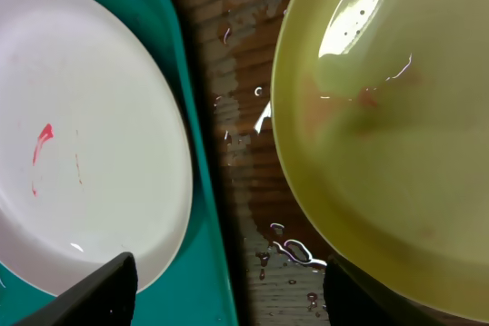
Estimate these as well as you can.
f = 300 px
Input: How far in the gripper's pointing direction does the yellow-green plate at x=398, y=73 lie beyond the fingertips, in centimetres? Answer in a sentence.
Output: The along-axis distance from the fingertips to the yellow-green plate at x=398, y=73 works out to 6.1 cm.
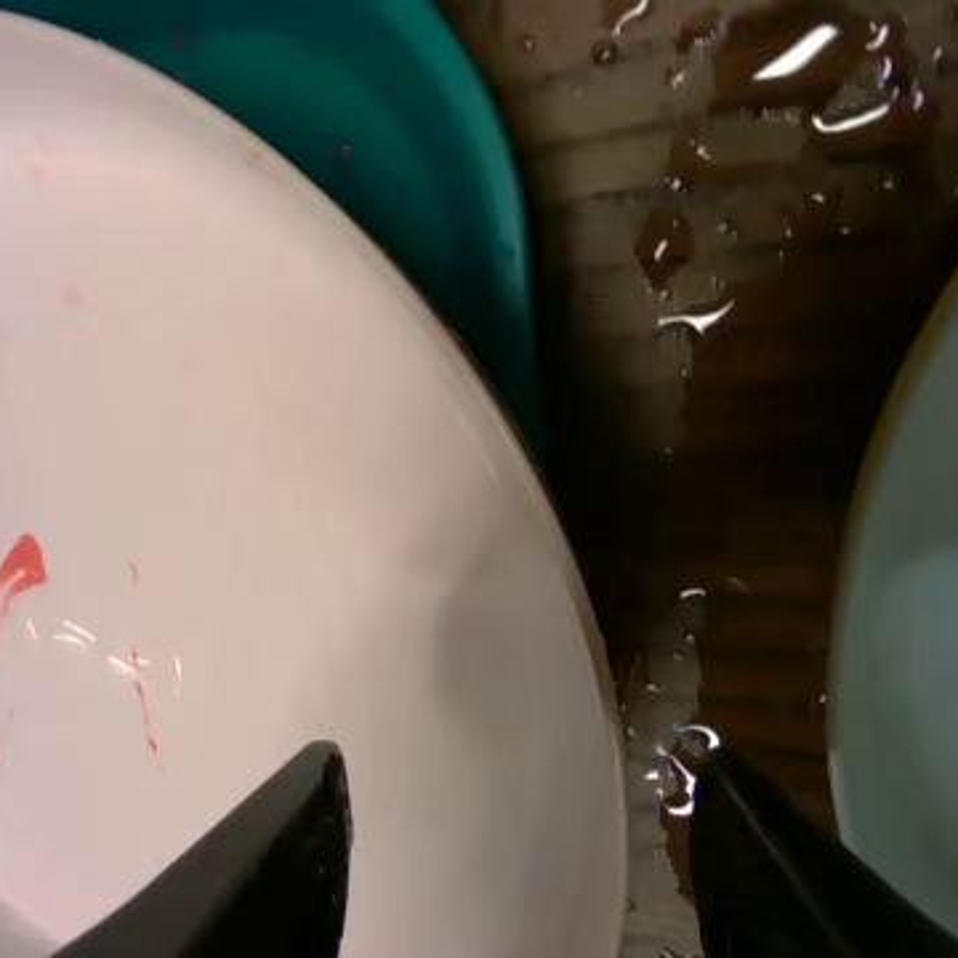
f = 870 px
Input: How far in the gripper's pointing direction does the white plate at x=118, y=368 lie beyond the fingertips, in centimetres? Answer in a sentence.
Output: The along-axis distance from the fingertips to the white plate at x=118, y=368 works out to 5.7 cm.
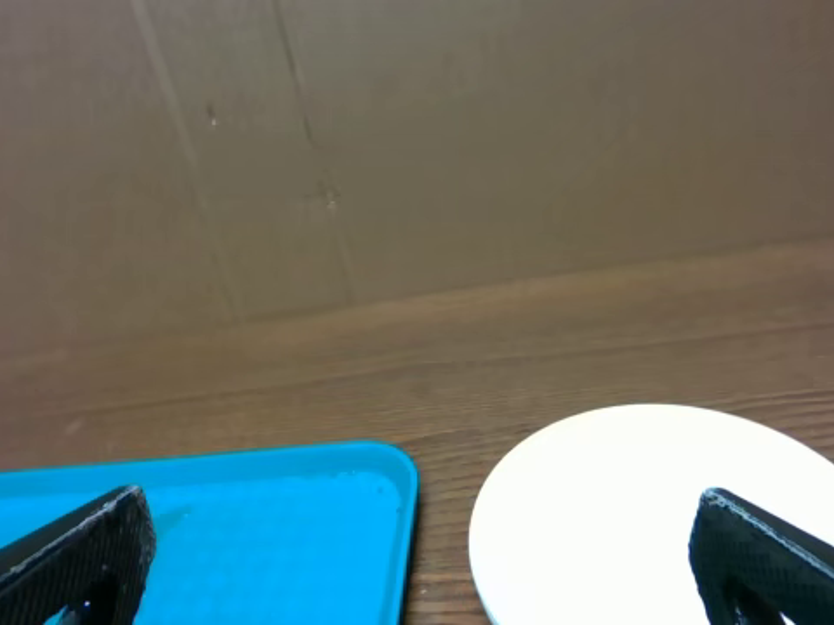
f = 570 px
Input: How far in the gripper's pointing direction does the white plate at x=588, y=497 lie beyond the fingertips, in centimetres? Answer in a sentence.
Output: The along-axis distance from the fingertips to the white plate at x=588, y=497 works out to 17.7 cm.
